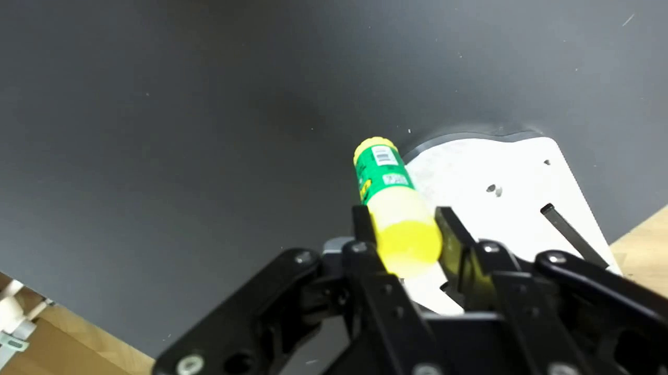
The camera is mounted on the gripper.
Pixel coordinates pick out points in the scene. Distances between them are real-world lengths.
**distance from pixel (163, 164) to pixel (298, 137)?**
Approximately 11.9 cm.

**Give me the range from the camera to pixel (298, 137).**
Approximately 32.1 cm.

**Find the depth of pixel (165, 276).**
Approximately 37.5 cm.

